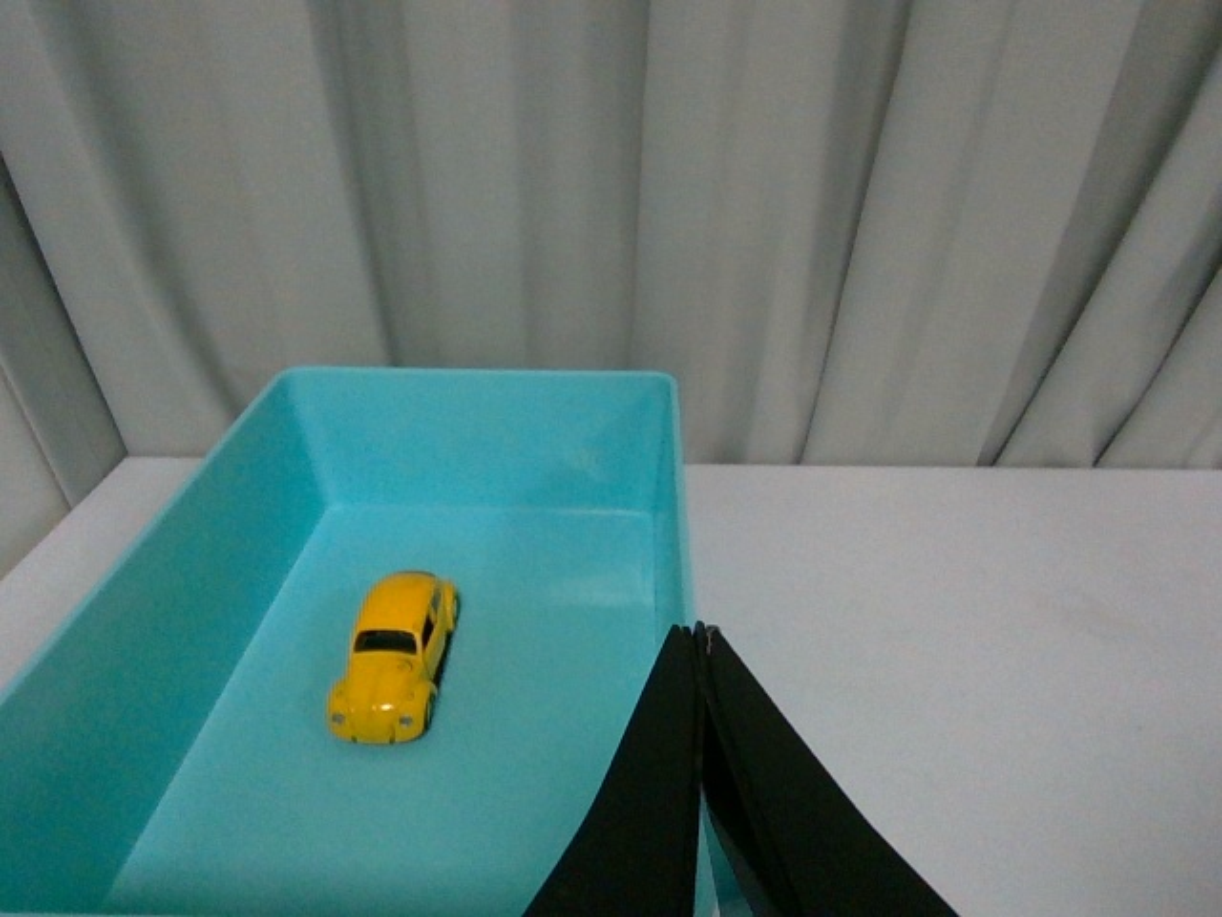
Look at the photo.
Toward the teal bin at (478, 379), the yellow beetle toy must move in the image in this vertical direction: up.
For it to be horizontally centred in the picture, the yellow beetle toy would have to travel to the right.
